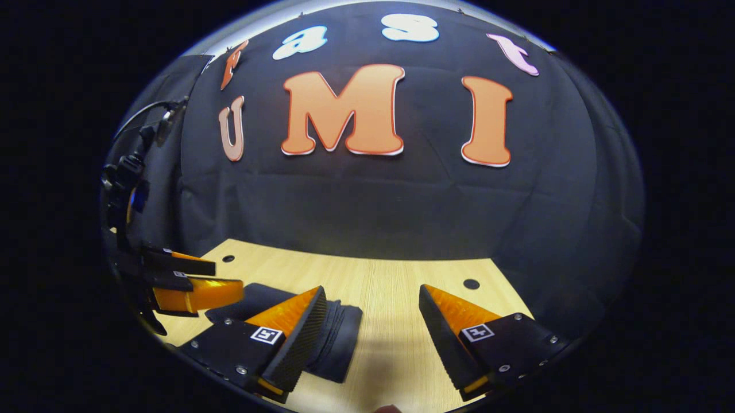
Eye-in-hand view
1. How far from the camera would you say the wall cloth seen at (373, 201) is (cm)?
54.4 centimetres
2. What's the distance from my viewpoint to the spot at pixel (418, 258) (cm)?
63.3 centimetres
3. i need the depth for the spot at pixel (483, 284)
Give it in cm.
47.0 centimetres
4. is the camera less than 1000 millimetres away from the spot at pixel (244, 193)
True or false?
true
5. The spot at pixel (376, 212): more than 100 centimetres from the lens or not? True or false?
false
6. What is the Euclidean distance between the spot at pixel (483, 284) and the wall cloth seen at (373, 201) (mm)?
474 millimetres
